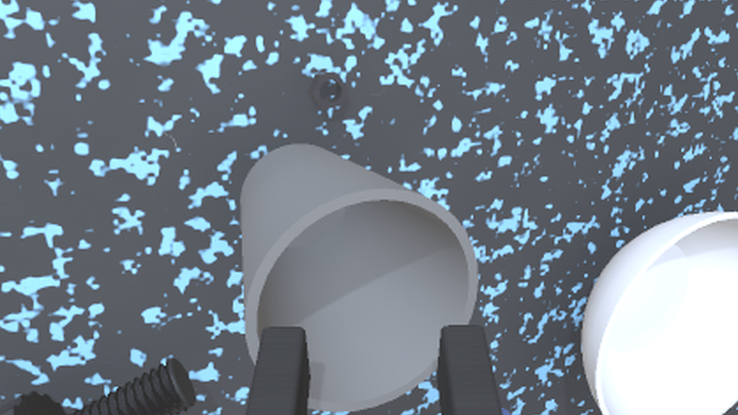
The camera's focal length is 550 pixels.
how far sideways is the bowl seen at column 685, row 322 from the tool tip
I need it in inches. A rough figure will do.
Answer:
7 inches right
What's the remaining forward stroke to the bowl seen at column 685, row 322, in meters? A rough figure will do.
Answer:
around 0.13 meters
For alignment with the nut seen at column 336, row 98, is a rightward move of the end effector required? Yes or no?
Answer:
no
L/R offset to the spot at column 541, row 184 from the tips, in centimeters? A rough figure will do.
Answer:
8 centimeters right
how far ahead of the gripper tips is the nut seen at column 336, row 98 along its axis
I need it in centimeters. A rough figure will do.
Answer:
around 11 centimeters
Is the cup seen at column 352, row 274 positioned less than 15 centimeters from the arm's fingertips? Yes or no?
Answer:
yes
